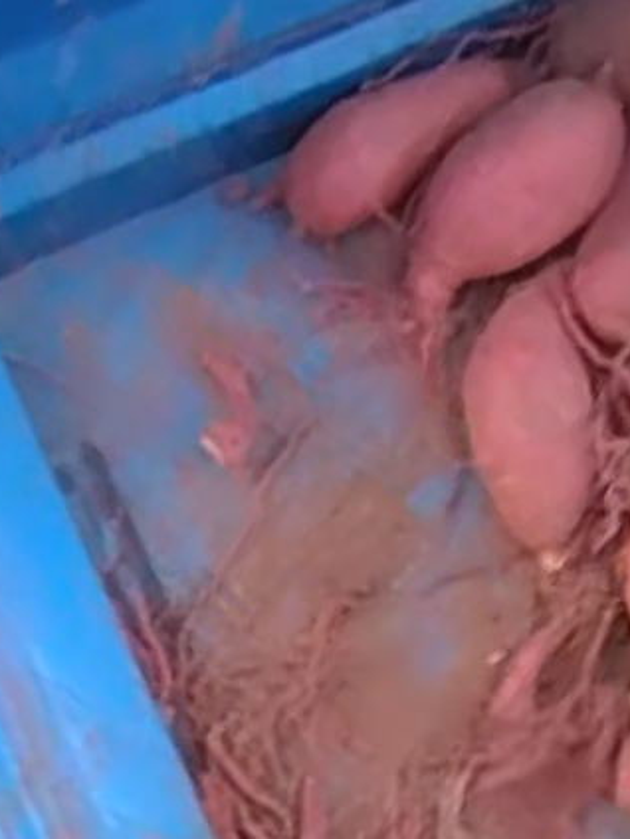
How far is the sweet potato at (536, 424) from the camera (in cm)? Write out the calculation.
Opposite edges: (511, 290), (559, 546)
Actual size ~ 9.0 cm
Size in pixels = sqrt((559 - 511)**2 + (546 - 290)**2) = 260 px
Focal length ~ 1530 px
Distance = focal length * actual size / size in pixels = 1530 * 9.0 / 260 = 53.0 cm
